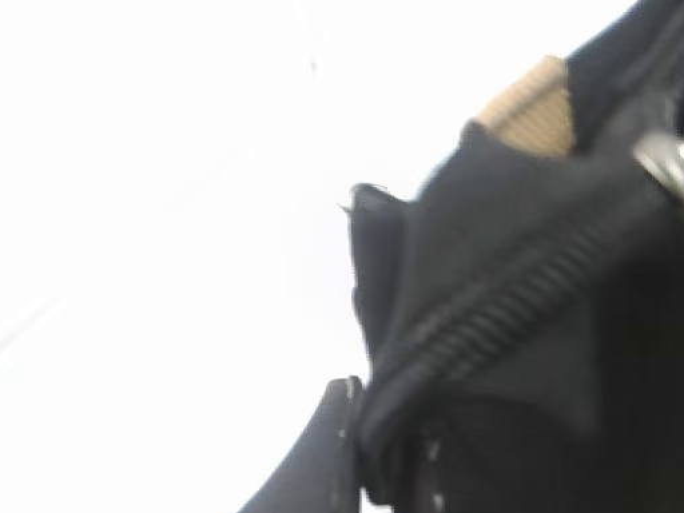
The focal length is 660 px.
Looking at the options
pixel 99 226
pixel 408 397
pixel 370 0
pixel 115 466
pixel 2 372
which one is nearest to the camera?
pixel 408 397

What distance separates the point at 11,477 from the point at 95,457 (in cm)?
4.3

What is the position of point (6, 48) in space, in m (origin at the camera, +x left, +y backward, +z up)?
(0.194, -0.390, 0.120)

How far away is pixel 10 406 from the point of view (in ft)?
1.206

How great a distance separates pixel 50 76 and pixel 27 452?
8.79 inches

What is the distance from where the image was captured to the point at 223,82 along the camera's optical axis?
0.522 meters

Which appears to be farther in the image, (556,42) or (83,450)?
(556,42)

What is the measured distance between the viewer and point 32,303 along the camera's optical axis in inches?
16.92

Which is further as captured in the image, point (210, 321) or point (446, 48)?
point (446, 48)

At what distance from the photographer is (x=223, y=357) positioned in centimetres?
35.2

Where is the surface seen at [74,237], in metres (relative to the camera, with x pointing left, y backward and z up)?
(0.183, -0.461, 0.013)

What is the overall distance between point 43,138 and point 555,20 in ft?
1.254

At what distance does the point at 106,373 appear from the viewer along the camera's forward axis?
36.7 cm

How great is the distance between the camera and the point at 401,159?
44.0 cm

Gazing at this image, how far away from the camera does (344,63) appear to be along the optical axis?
0.555 m

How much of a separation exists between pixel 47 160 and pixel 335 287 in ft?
0.690

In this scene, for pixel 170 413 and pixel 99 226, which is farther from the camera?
pixel 99 226

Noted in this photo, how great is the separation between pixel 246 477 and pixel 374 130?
0.266 metres

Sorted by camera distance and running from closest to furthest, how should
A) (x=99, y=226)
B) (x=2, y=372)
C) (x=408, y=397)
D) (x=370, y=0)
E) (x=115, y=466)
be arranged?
1. (x=408, y=397)
2. (x=115, y=466)
3. (x=2, y=372)
4. (x=99, y=226)
5. (x=370, y=0)

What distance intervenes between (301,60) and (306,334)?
31.6 centimetres

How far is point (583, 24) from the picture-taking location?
49.8 cm

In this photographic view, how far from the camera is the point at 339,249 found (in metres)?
0.390

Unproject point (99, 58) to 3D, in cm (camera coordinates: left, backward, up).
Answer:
(15.7, -43.6, 12.9)
